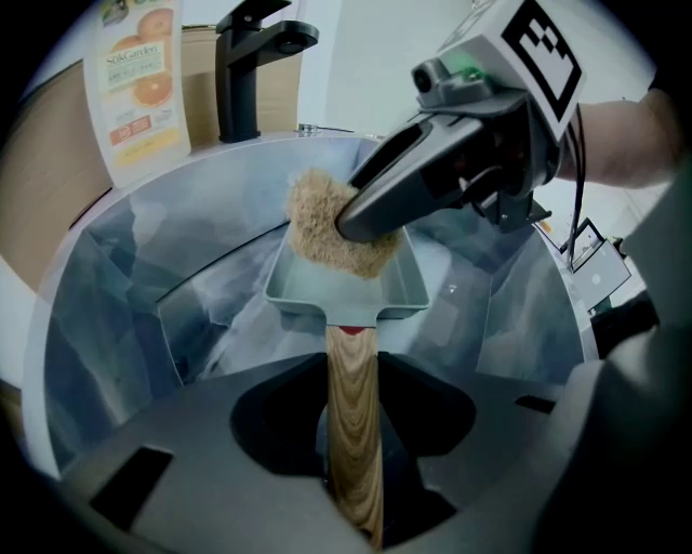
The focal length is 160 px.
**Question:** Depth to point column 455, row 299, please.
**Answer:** 0.205 m.

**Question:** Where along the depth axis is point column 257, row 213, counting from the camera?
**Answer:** 0.208 m.

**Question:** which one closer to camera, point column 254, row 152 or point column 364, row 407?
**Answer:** Point column 364, row 407.

